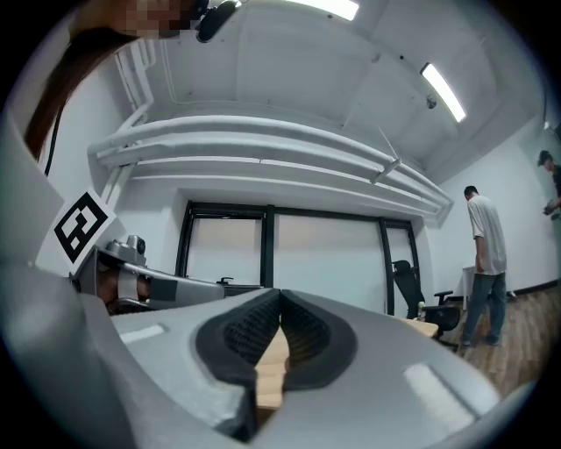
Q1. From the camera's point of view, is point x=323, y=260 or point x=394, y=224 farther away? Answer in a sentence.
A1. Point x=394, y=224 is the farther one.

Q2. Say the depth of point x=266, y=171. Report lengths in centimetres. Answer in a sentence.
A2. It's roughly 125cm from the lens.

Q3. Find the real distance, not the image one, between point x=236, y=231 and point x=326, y=240. Report lengths in centimetres. Tell me briefly.
A3. 106cm or so.

Q4. How far from point x=323, y=260 is point x=321, y=164? Report lengths in centimetres. Tell me briefly.
A4. Approximately 104cm.

Q5. Can you tell how far point x=326, y=240 is from the camera? Report lengths in centimetres. Tell me briefly.
A5. Roughly 156cm from the viewpoint.

Q6. Looking at this photo, what's the depth of point x=236, y=231? Report lengths in centimetres. Answer in a sentence.
A6. Its depth is about 136cm.

